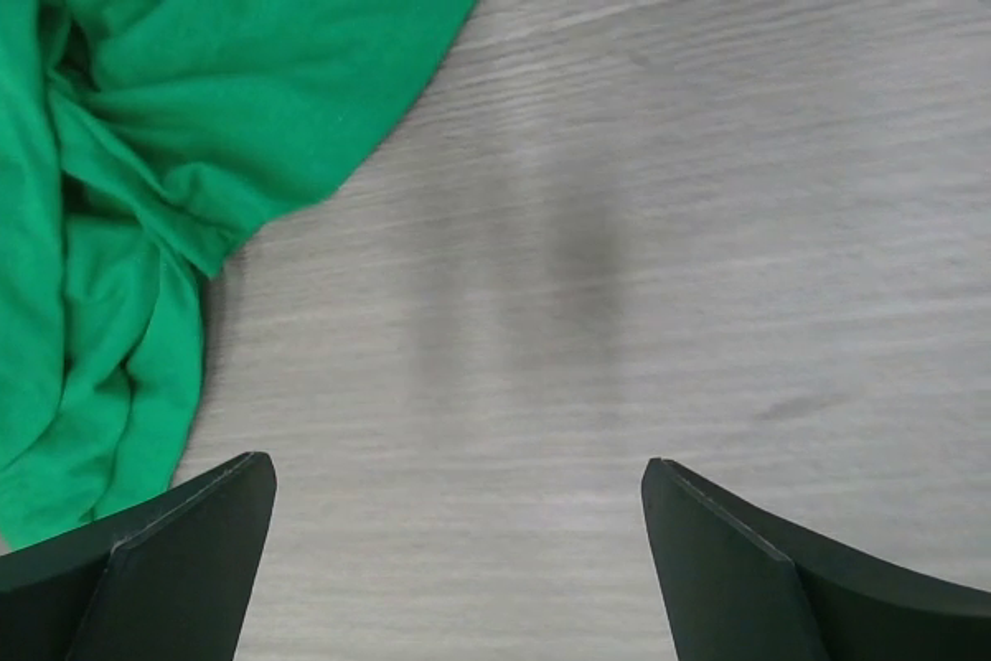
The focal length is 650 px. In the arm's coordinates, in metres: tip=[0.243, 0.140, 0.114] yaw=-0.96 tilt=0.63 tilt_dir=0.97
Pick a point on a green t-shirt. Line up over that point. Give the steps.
Green t-shirt: pixel (86, 213)
Where the gripper would land: (526, 368)
Offset right in the image ≈ -0.156 m
Offset up in the image ≈ 0.056 m
Image right, in the arm's axes = (cos(yaw), sin(yaw)) = (cos(-0.96), sin(-0.96)) = (0.574, -0.819)
Image up, in the arm's axes = (-sin(yaw), cos(yaw)) = (0.819, 0.574)
Move = offset right × image right + offset up × image up = -0.156 × (0.574, -0.819) + 0.056 × (0.819, 0.574) = (-0.044, 0.160) m
Target = tip + move = (0.243, 0.140) + (-0.044, 0.160) = (0.199, 0.300) m
Length of the move = √((-0.044)² + 0.160²) = 0.166 m
Lined up to begin with (within 0.02 m)? 0.166 ≥ 0.02, so no
